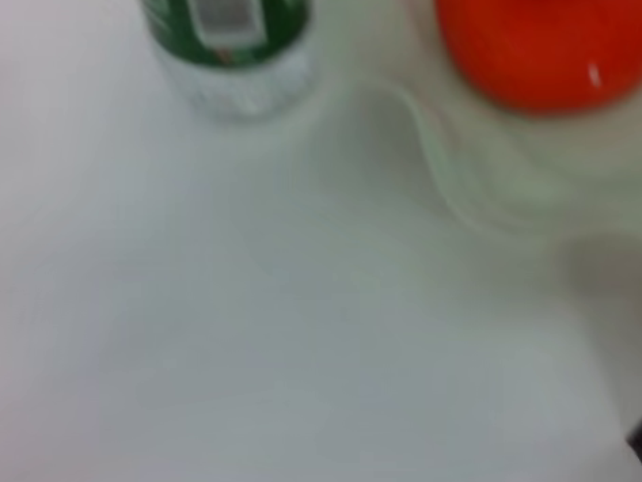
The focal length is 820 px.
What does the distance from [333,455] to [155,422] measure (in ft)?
0.182

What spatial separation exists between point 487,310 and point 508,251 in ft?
0.078

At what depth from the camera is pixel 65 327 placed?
0.892ft

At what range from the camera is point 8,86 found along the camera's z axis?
0.321 meters

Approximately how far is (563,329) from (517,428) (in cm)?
3.8

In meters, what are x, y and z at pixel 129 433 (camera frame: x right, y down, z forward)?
(-0.058, 0.059, 0.254)

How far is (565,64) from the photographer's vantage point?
0.278 metres

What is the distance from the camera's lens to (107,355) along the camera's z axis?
0.875 feet

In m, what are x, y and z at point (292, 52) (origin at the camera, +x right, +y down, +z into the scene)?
(-0.010, -0.065, 0.287)

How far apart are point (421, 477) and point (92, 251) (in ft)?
0.436

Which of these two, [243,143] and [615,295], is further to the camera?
[243,143]

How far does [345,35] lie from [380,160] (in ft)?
0.193

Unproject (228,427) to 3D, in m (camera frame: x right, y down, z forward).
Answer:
(-0.028, 0.057, 0.254)

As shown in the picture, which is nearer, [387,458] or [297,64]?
[387,458]

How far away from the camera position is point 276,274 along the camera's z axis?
0.913 feet

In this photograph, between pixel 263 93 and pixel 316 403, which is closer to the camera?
pixel 316 403

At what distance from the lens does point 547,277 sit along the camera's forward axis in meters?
0.273

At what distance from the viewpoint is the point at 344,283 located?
276 mm

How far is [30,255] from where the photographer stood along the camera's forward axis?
28.5cm

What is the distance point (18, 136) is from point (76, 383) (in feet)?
0.331

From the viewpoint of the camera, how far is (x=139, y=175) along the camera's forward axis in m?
0.299
